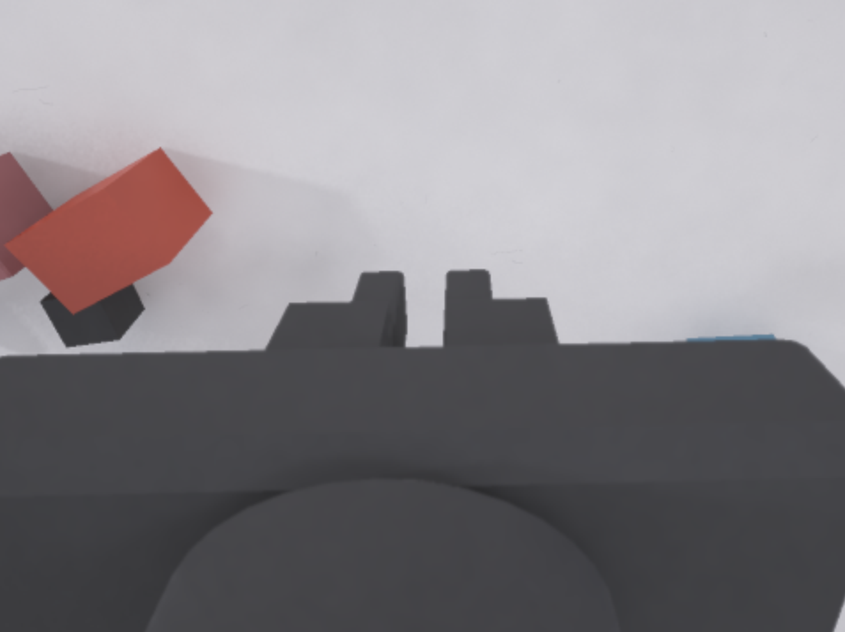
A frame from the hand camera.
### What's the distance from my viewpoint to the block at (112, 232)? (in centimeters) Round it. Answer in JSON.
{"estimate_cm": 18}

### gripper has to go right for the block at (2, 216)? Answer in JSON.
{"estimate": false}

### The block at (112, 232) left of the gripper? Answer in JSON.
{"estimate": true}

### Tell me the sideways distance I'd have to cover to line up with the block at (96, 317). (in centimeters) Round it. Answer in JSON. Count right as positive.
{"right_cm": -12}

